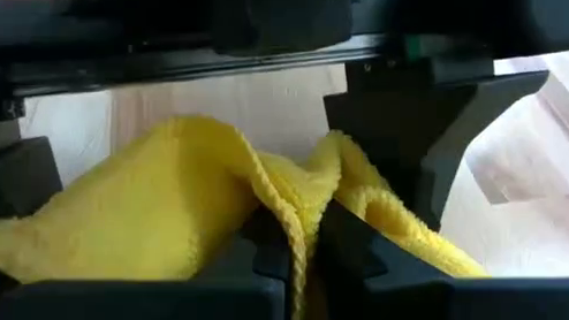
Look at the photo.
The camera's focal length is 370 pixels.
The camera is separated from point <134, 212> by 8 centimetres.
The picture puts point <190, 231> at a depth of 9 centimetres.
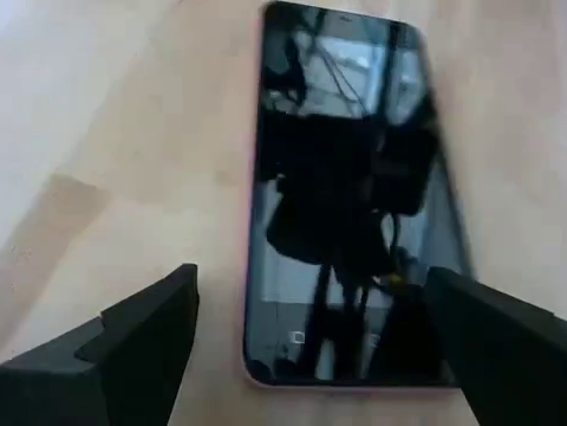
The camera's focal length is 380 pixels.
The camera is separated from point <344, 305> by 12 centimetres.
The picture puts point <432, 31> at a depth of 18 centimetres.
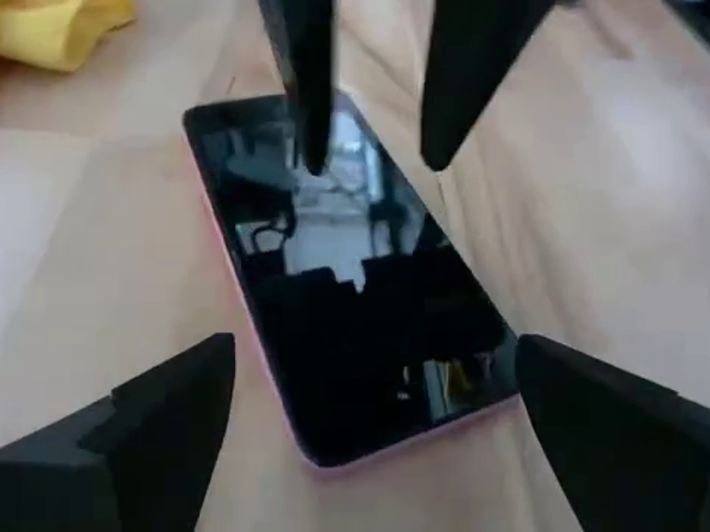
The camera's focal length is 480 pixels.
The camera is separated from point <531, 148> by 22 centimetres.
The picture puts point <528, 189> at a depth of 20 centimetres.
